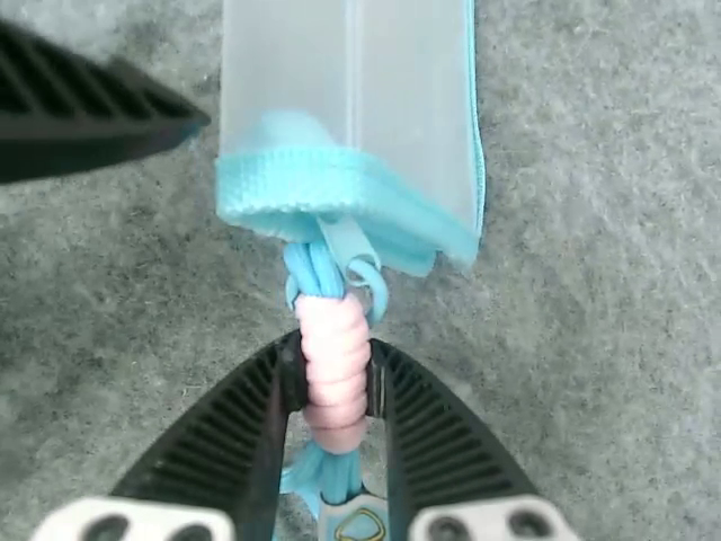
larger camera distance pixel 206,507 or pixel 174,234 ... pixel 174,234
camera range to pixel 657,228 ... 21.7 cm
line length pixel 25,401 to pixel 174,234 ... 7.6 cm
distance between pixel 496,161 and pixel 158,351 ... 14.9 cm
